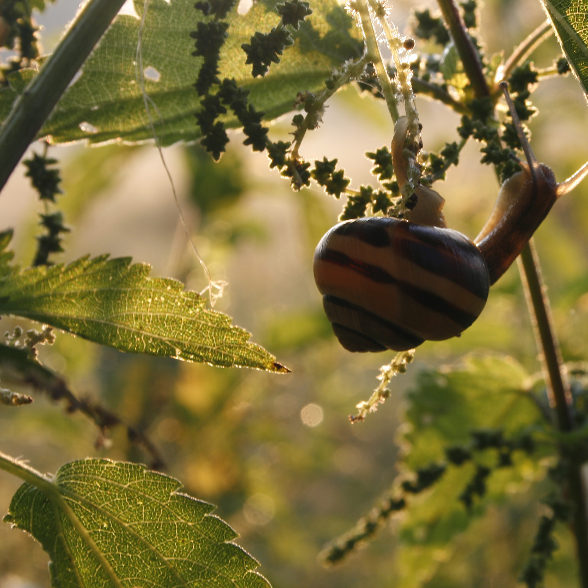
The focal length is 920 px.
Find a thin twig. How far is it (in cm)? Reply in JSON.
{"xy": [89, 410], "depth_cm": 13.8}
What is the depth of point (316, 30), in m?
0.17
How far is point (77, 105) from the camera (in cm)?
16.9
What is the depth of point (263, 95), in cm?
17.8
